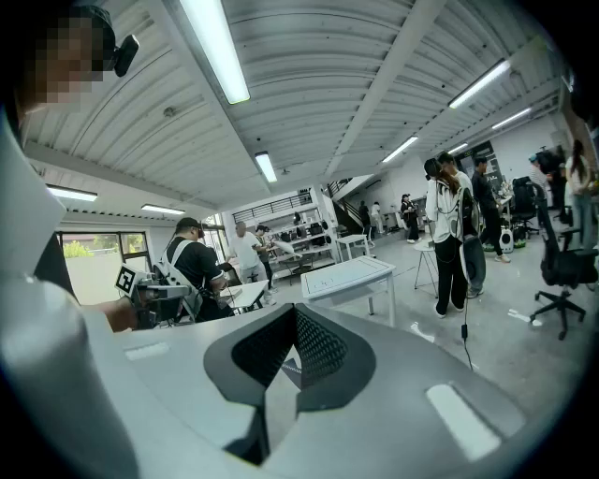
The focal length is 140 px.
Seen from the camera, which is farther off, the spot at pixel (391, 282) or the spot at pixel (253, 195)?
the spot at pixel (253, 195)

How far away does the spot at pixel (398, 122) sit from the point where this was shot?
approximately 2.01m

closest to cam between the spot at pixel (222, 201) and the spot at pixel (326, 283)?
the spot at pixel (326, 283)

